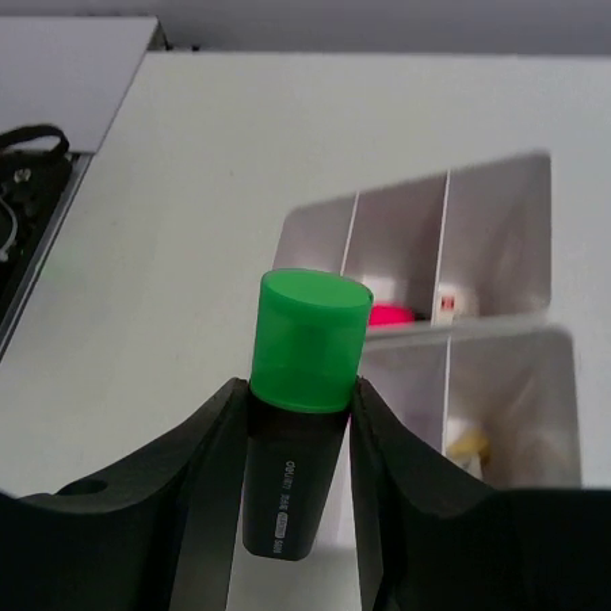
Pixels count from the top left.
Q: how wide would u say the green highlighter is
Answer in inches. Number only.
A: 1.0
